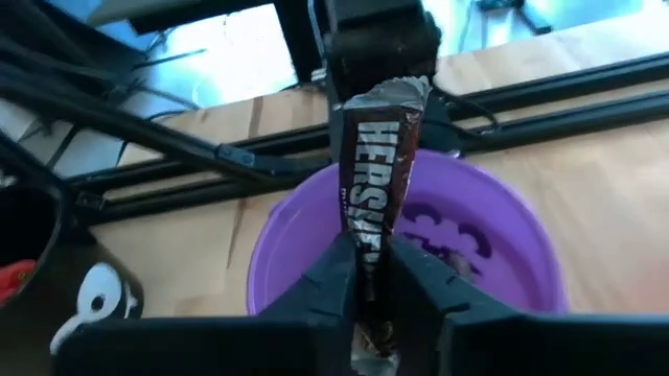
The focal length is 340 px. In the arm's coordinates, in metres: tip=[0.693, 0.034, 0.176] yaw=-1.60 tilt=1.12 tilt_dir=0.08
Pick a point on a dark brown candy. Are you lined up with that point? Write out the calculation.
Dark brown candy: pixel (378, 157)
Spot straight below the gripper: (374, 246)
Gap right in the picture ≈ 0.006 m
Gap up in the picture ≈ 0.009 m
Picture right, in the arm's axes = (cos(yaw), sin(yaw)) = (cos(-1.60), sin(-1.60)) = (-0.029, -1.000)
Picture up, in the arm's axes = (-sin(yaw), cos(yaw)) = (1.000, -0.029)
Move = gap right × picture right + gap up × picture up = 0.006 × (-0.029, -1.000) + 0.009 × (1.000, -0.029) = (0.009, -0.006) m
Target = tip + move = (0.693, 0.034) + (0.009, -0.006) = (0.702, 0.028) m
Distance to move = √(0.009² + (-0.006)²) = 0.011 m
Lined up (within 0.02 m)? 0.011 < 0.02, so yes
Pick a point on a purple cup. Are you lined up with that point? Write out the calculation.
Purple cup: pixel (304, 240)
Spot straight below the gripper: (374, 246)
Gap right in the picture ≈ -0.050 m
Gap up in the picture ≈ 0.059 m
Picture right, in the arm's axes = (cos(yaw), sin(yaw)) = (cos(-1.60), sin(-1.60)) = (-0.029, -1.000)
Picture up, in the arm's axes = (-sin(yaw), cos(yaw)) = (1.000, -0.029)
Move = gap right × picture right + gap up × picture up = -0.050 × (-0.029, -1.000) + 0.059 × (1.000, -0.029) = (0.060, 0.048) m
Target = tip + move = (0.693, 0.034) + (0.060, 0.048) = (0.753, 0.082) m
Distance to move = √(0.060² + 0.048²) = 0.077 m
Lined up (within 0.02 m)? 0.077 ≥ 0.02, so no
